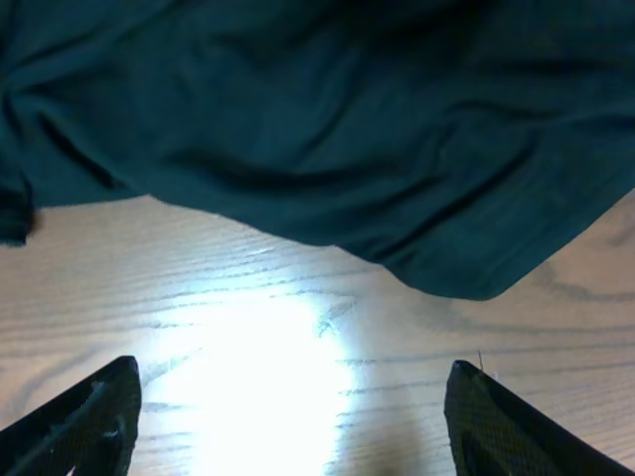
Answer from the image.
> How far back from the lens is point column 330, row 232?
About 29.2 cm
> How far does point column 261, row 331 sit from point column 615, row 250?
About 25.1 cm
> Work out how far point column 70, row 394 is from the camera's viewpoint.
About 7.0 cm
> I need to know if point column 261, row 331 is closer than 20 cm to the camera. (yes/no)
No
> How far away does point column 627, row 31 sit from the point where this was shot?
About 27.6 cm
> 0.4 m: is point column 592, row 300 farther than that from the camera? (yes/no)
No
